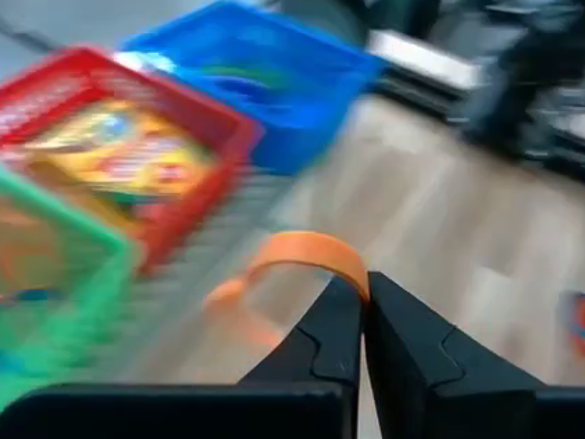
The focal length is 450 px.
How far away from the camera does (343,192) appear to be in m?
0.510

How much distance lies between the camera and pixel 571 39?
460 millimetres

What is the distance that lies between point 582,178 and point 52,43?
6.174ft

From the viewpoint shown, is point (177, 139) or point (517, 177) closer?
point (177, 139)

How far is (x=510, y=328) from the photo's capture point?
0.408 m

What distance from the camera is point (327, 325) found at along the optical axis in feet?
0.248

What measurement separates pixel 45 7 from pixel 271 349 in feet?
6.904

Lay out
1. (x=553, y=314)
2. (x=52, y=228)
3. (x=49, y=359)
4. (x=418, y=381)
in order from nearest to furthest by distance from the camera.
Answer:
1. (x=418, y=381)
2. (x=49, y=359)
3. (x=52, y=228)
4. (x=553, y=314)

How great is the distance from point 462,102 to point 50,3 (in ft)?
6.519

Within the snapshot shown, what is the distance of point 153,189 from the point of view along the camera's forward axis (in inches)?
10.74

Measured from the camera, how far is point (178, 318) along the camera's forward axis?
0.397 meters

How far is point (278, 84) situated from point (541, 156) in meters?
0.379

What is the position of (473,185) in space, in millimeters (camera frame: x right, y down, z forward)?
(218, -41, 530)

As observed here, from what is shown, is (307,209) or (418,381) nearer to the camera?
(418,381)

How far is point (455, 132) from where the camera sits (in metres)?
0.595

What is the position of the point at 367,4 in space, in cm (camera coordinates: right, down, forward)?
(7.9, -22.5, 46.7)

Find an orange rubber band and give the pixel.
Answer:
(303, 250)

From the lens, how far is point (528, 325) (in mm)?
411
